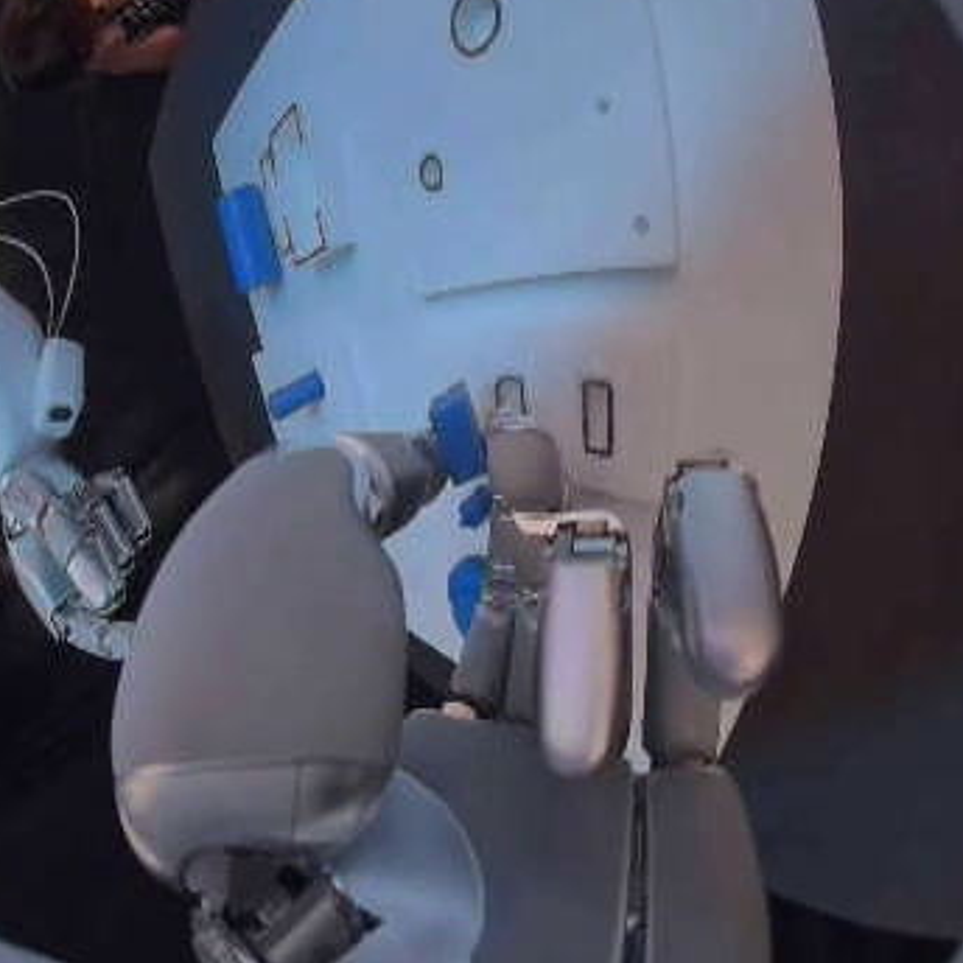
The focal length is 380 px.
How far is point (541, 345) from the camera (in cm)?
13.4
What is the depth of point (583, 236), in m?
0.103
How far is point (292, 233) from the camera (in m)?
0.193
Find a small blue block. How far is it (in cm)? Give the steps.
Pixel: (244, 228)
Edges: (235, 187), (259, 282)
Span in the image = √((259 − 235)² + (282 − 187)²) = 98 px
Real span ≈ 5.9 cm
Distance = focal length × real span / span in the image = 380 × 5.9 / 98 = 22.9 cm
